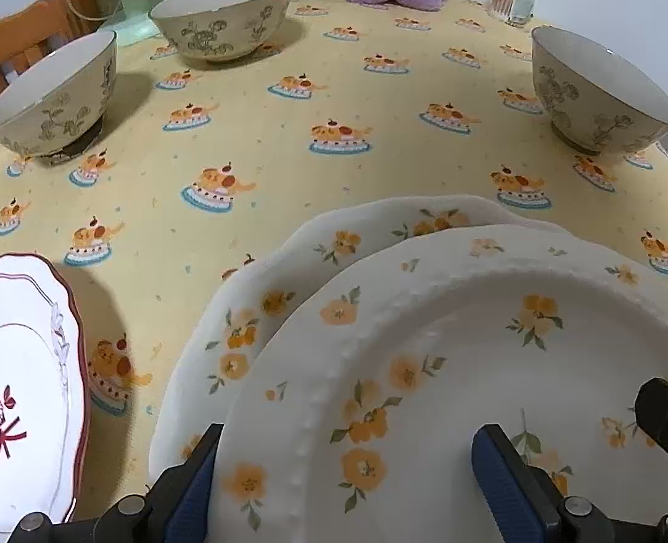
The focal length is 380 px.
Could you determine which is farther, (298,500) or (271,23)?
(271,23)

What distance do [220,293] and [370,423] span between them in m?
0.07

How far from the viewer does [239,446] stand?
90 millimetres

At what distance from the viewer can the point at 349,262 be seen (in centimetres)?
13.8

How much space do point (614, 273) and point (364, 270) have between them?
0.10 m

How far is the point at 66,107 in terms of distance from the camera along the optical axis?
0.19m

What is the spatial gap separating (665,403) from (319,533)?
114mm

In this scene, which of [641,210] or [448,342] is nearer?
[448,342]

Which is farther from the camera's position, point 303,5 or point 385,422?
point 303,5

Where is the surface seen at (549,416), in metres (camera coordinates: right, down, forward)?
(0.079, 0.051, 0.115)

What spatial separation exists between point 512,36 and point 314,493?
487mm

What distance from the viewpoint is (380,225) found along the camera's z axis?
0.483ft

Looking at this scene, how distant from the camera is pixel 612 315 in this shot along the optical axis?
0.12 m

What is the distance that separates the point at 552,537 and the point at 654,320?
10.7 centimetres

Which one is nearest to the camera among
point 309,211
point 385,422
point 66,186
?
point 385,422

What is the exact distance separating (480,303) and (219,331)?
0.292ft

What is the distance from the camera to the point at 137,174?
222 mm

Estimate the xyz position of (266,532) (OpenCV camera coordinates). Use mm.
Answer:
(-18, 63, 76)

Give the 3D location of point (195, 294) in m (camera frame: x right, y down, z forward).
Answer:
(-0.066, 0.009, 0.173)

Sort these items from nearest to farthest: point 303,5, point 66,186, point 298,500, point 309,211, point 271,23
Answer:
point 298,500
point 309,211
point 66,186
point 271,23
point 303,5

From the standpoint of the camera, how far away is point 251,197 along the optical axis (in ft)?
0.67

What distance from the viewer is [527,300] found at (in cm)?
12.6

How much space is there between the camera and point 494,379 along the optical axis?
123 millimetres
